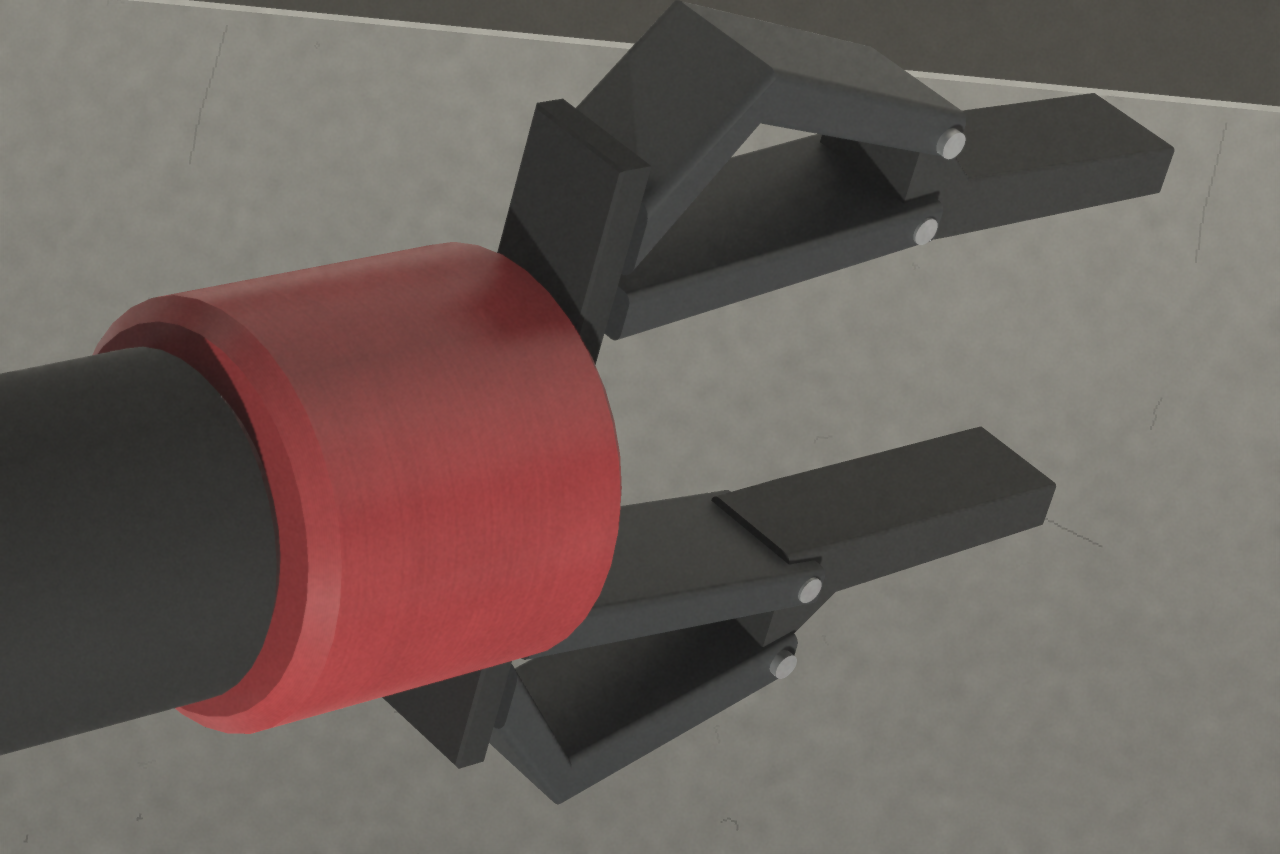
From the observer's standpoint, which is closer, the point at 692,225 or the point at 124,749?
the point at 692,225

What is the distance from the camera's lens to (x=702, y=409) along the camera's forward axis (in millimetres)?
945

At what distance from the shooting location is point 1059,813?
0.927 meters

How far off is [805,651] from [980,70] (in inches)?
15.93

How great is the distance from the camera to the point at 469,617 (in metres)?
0.580

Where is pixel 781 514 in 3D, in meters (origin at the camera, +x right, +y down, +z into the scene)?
(0.023, 0.014, 0.675)

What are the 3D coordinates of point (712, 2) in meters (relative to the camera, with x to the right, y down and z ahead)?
(0.022, -0.127, 1.258)

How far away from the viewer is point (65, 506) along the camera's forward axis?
53.7 cm

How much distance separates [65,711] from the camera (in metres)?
0.545

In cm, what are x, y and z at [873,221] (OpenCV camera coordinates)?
(3.5, -3.1, 62.6)

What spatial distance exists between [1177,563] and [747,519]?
11.29 inches

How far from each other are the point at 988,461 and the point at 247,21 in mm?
312

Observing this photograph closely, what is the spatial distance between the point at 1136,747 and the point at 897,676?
55 mm

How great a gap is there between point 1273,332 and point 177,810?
26.9 centimetres

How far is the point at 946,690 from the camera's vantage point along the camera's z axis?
3.059ft

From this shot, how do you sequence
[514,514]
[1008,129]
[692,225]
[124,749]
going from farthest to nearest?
[124,749] → [1008,129] → [692,225] → [514,514]

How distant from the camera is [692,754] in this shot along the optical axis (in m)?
0.930

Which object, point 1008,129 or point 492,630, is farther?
point 1008,129

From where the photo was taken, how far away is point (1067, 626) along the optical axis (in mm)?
935

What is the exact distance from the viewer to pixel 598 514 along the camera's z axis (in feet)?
1.931

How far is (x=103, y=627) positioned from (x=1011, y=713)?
0.421m

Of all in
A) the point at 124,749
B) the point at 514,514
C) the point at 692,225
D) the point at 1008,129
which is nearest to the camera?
the point at 514,514
